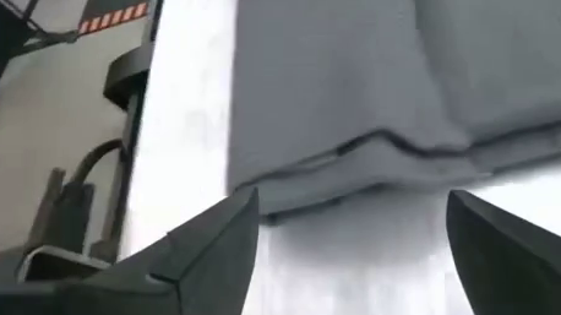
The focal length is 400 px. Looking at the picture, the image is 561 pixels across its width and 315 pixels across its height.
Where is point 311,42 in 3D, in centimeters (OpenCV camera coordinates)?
(1.6, -5.7, 19.1)

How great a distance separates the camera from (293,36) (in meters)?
0.20

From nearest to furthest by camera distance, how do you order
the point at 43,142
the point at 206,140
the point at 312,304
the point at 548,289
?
the point at 548,289, the point at 312,304, the point at 206,140, the point at 43,142

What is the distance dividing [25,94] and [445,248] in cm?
197.7

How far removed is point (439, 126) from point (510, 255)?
0.308 ft

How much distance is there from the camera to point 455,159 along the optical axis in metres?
0.16

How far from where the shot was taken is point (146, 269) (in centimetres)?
6.4

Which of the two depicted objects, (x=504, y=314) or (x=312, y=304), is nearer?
(x=504, y=314)

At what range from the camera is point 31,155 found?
1542 mm

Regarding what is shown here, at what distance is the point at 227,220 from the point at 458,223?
0.06m

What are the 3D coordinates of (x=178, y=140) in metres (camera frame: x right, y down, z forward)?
(-0.054, -0.010, 0.219)

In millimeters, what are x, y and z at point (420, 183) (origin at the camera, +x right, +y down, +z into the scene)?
(55, 10, 151)

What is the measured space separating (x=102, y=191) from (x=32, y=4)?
2302mm

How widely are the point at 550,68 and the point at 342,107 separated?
0.297ft

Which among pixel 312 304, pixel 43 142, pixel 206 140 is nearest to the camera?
pixel 312 304

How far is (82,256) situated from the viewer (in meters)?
0.18

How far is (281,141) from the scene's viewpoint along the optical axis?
0.568ft

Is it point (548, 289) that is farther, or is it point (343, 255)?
point (343, 255)

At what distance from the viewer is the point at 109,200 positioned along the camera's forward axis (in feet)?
0.70

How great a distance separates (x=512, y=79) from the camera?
159 mm

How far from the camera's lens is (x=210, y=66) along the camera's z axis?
24.1 centimetres

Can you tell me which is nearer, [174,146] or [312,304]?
[312,304]

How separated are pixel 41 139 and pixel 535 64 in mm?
1726
